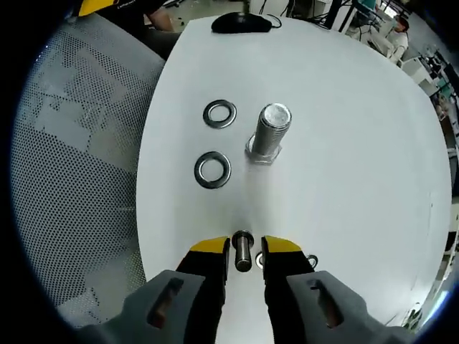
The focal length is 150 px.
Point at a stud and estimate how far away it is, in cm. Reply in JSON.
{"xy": [270, 133], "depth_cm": 8.8}
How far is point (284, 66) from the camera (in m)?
0.170
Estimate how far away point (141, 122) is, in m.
0.178
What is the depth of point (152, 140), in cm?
15.1
